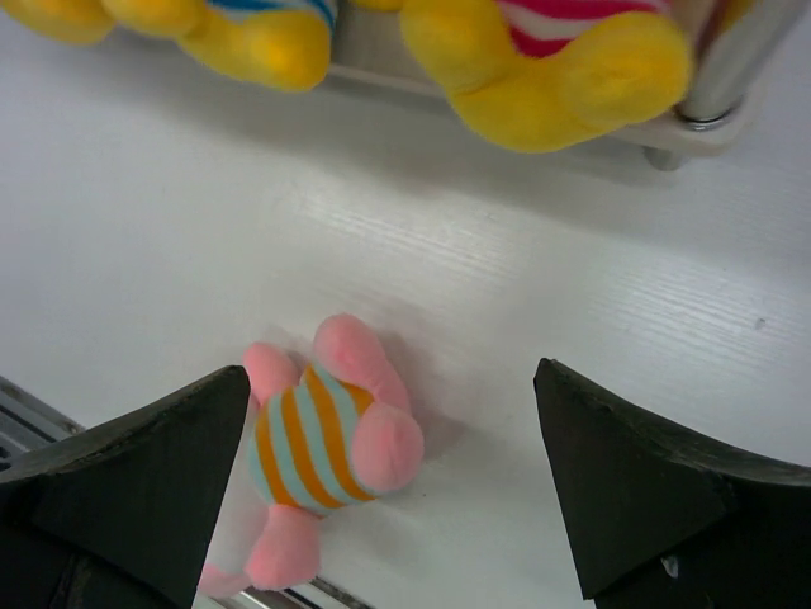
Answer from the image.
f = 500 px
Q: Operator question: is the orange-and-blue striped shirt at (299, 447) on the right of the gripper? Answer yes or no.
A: No
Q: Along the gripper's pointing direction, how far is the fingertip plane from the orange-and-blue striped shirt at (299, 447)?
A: 0.025 m
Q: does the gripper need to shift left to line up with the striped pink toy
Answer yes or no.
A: No
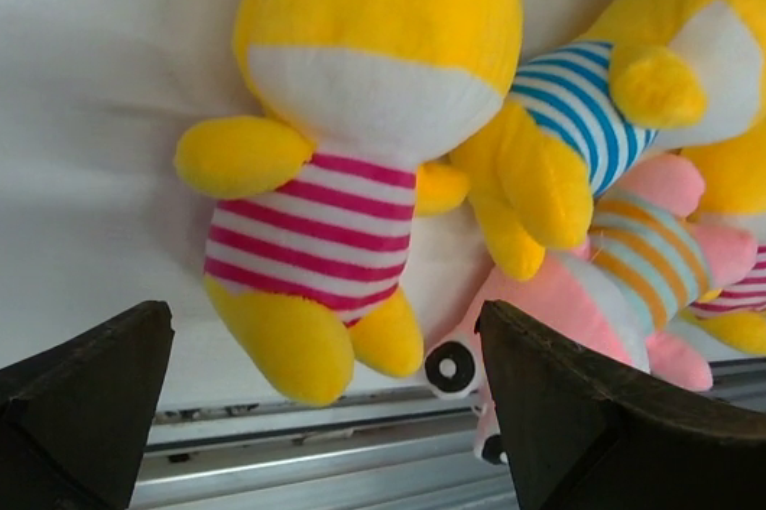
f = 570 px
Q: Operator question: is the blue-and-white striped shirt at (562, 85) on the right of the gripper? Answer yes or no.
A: Yes
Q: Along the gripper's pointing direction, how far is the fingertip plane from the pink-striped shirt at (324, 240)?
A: 0.043 m
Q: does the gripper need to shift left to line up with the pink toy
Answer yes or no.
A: No
